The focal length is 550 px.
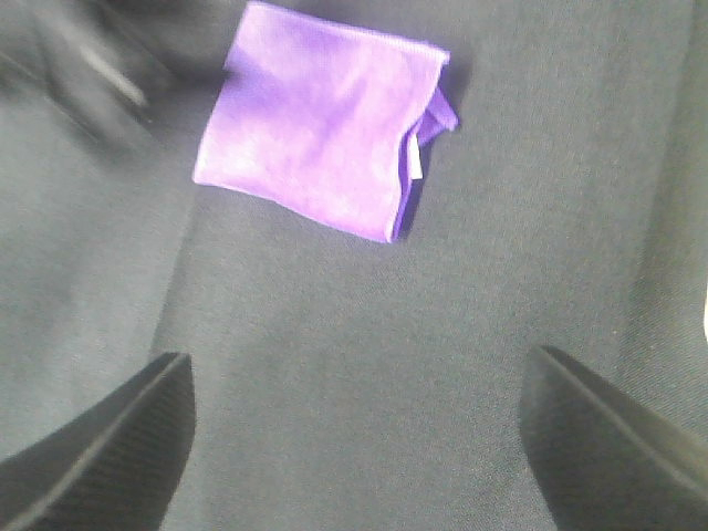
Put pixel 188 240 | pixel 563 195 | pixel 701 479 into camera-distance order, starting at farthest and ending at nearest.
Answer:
pixel 188 240
pixel 563 195
pixel 701 479

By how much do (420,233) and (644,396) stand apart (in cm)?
18.5

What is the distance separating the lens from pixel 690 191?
0.375 m

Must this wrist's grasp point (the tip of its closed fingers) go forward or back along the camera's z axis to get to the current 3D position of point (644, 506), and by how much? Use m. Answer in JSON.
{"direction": "back", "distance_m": 0.045}

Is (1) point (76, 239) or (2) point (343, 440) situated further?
(1) point (76, 239)

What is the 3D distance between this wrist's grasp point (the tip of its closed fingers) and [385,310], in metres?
0.298

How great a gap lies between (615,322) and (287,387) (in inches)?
9.54

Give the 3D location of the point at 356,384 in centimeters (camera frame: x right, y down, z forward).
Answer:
(0.2, 10.4, 41.8)

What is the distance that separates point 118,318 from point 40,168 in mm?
154

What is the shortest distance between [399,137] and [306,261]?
119 millimetres

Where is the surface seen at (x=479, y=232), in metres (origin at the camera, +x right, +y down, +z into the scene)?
(0.092, -0.010, 0.405)

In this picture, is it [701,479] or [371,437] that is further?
[371,437]

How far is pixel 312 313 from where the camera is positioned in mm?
429

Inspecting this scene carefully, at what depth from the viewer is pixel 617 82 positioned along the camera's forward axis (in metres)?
0.391

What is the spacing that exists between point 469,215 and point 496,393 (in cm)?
12.9

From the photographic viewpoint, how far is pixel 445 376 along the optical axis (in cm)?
40.3

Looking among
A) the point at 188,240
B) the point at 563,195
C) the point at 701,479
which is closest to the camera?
the point at 701,479

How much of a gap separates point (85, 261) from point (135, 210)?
6.3cm

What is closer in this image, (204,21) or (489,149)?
(489,149)

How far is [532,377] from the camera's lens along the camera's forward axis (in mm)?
113

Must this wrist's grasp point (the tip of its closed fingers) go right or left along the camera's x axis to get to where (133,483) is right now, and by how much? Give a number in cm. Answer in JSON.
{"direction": "left", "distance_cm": 3.6}

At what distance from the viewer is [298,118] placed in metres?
0.422

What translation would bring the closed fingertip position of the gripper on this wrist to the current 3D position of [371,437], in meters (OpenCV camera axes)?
(0.012, 0.111, 0.292)

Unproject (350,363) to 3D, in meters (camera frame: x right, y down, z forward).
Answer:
(-0.003, 0.089, 0.420)

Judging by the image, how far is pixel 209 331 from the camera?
447mm

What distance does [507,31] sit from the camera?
410mm

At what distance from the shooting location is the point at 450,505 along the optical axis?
39.6cm
